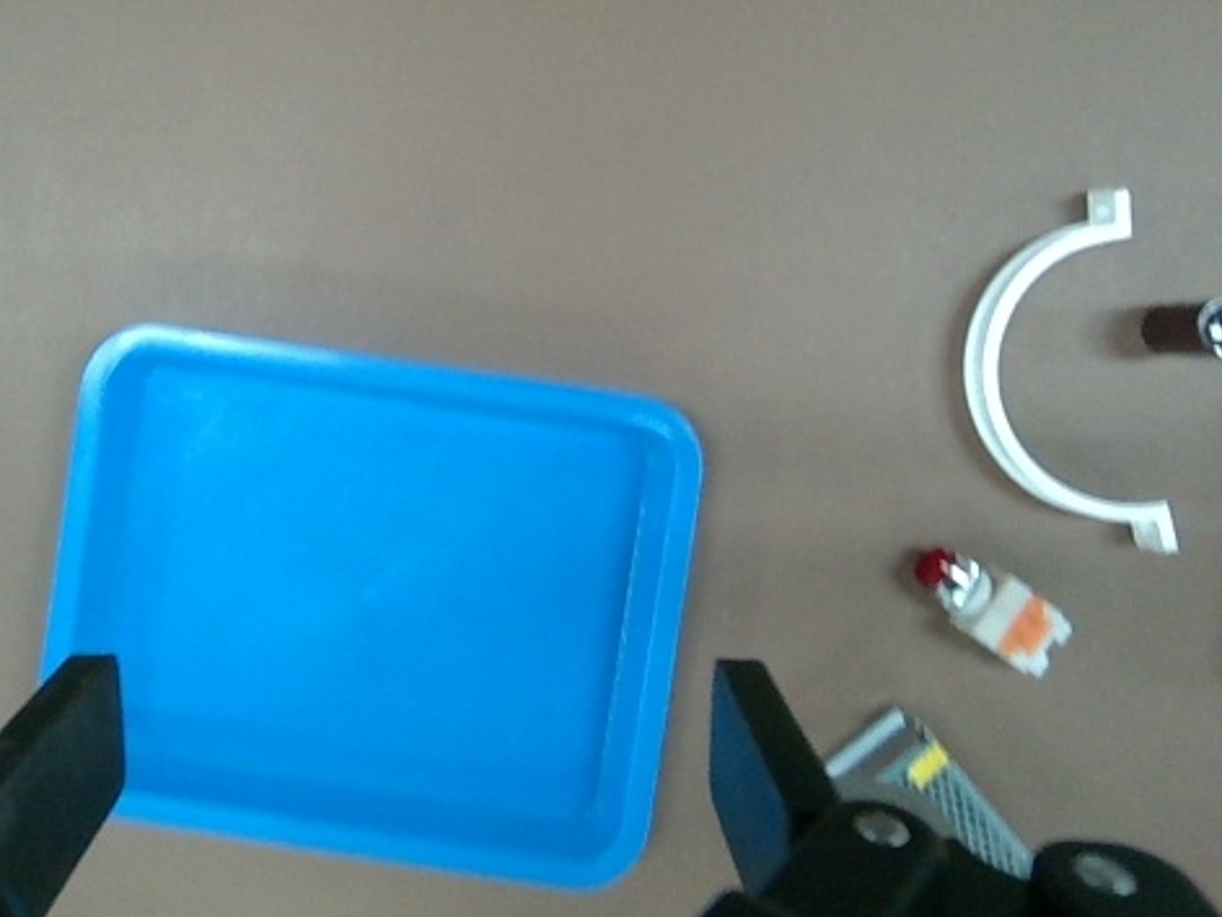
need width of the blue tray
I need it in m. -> 0.332 m
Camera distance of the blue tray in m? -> 0.559 m
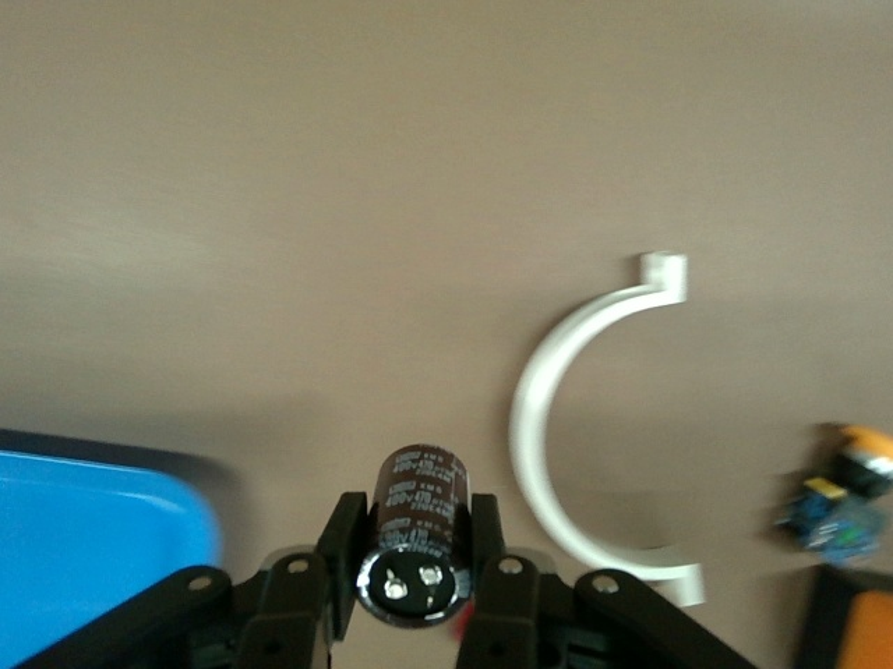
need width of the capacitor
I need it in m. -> 0.025 m
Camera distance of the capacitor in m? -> 0.132 m
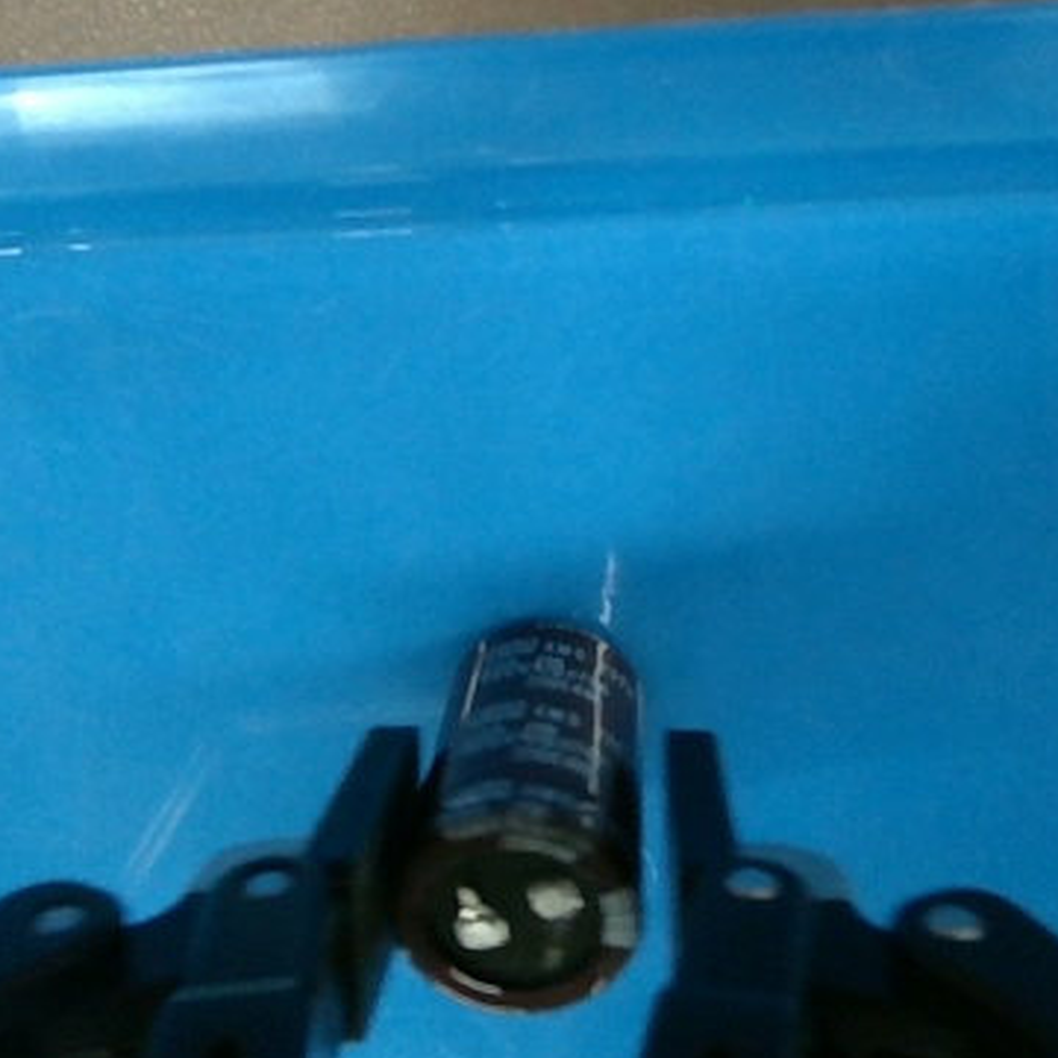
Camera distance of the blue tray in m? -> 0.158 m
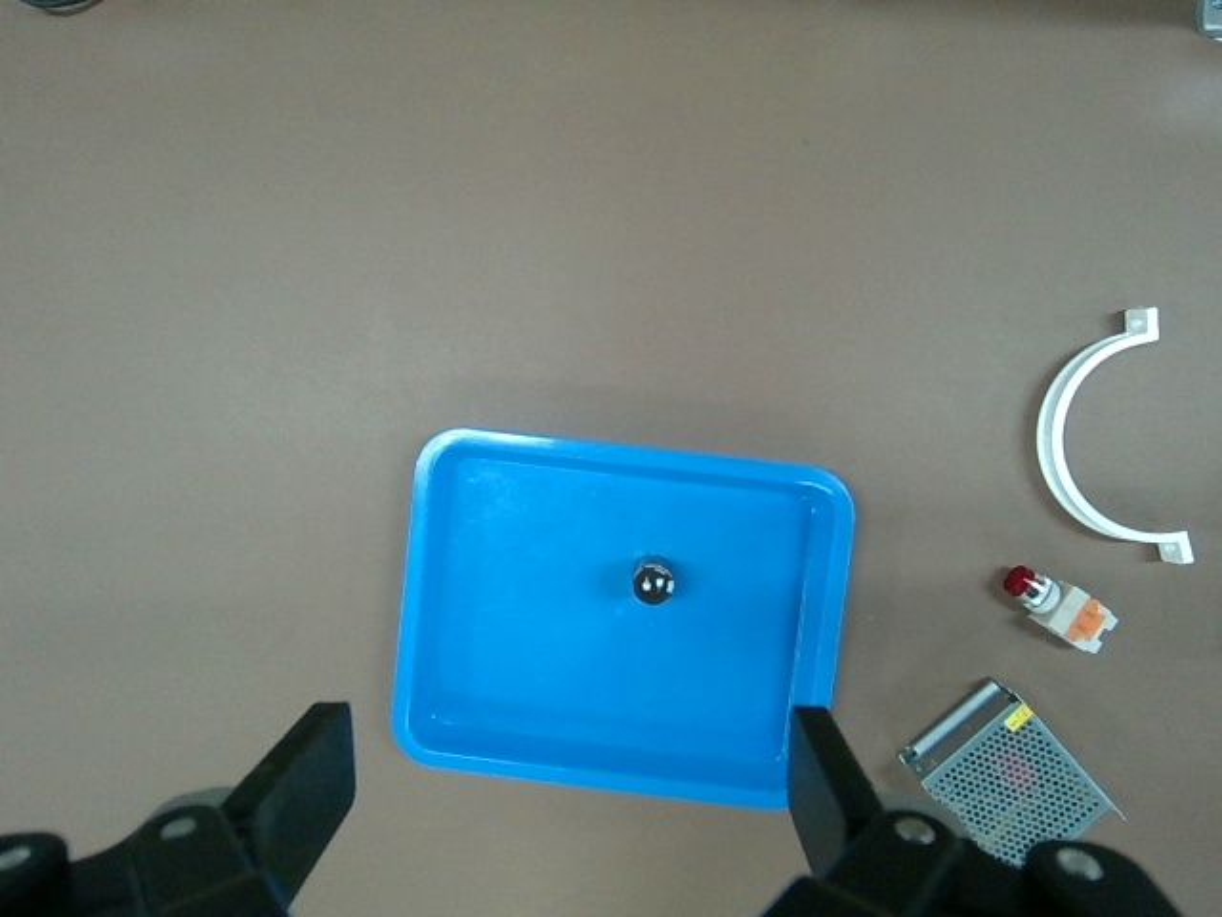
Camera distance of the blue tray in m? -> 0.592 m
